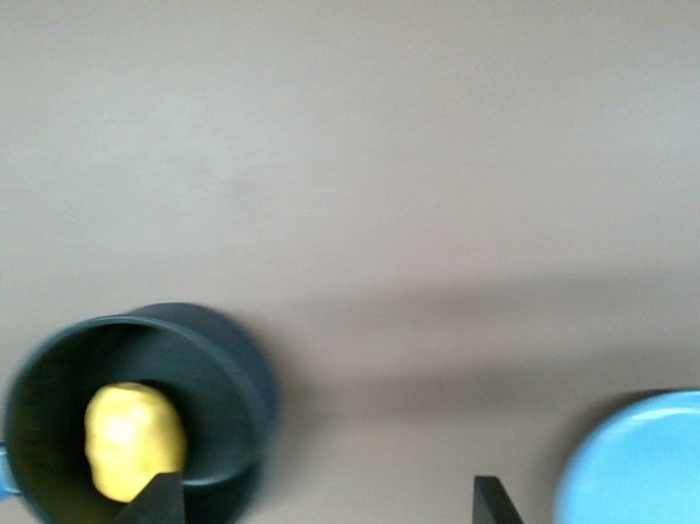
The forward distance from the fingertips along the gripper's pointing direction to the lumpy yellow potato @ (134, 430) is 19cm.
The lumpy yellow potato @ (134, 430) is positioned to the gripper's left.
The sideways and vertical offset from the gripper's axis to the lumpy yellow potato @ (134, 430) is 15cm left and 5cm down.
